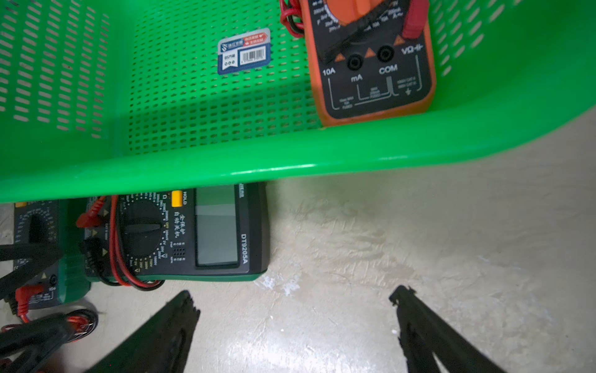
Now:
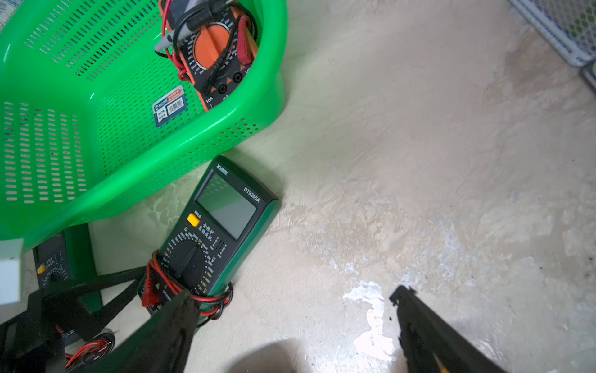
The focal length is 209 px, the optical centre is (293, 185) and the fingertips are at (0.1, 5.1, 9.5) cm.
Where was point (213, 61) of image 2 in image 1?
[358, 14]
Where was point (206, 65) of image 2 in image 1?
[343, 17]
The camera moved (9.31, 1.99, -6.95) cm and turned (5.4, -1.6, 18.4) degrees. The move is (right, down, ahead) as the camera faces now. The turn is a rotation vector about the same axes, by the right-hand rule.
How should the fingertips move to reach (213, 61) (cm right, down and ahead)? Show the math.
Match in image 1: (358, 14)
Lens distortion: small
With the camera's turn undone = (358, 14) rotated by (-5.4, 1.6, -18.4) degrees = (309, 32)
Parallax in x = 309 - 213 = 96 px
Pixels from centre = 309 - 293 = 16 px
Depth = (focal length · move right - pixels from centre · move ahead) / parallax = (209 · 9.31 - 16 · (-6.95)) / 96 = (1945.79 - (-111.2)) / 96 = 2056.99 / 96 = 21.4 cm
Right of the camera ≈ -8.3 cm
Down from the camera ≈ -11.8 cm
Offset = (right, down, depth) - fingertips = (-8.3, -11.8, 21.4) - (0.1, 5.1, 9.5) = (-8.4, -16.9, 11.9) cm
Between the fingers? no
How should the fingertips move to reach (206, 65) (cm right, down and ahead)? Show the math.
Match in image 1: (343, 17)
Lens distortion: small
With the camera's turn undone = (343, 17) rotated by (-5.4, 1.6, -18.4) degrees = (296, 39)
Parallax in x = 296 - 206 = 90 px
Pixels from centre = 296 - 293 = 3 px
Depth = (focal length · move right - pixels from centre · move ahead) / parallax = (209 · 9.31 - 3 · (-6.95)) / 90 = (1945.79 - (-20.85)) / 90 = 1966.64 / 90 = 21.9 cm
Right of the camera ≈ -9.1 cm
Down from the camera ≈ -11.7 cm
Offset = (right, down, depth) - fingertips = (-9.1, -11.7, 21.9) - (0.1, 5.1, 9.5) = (-9.2, -16.8, 12.4) cm
Between the fingers? no
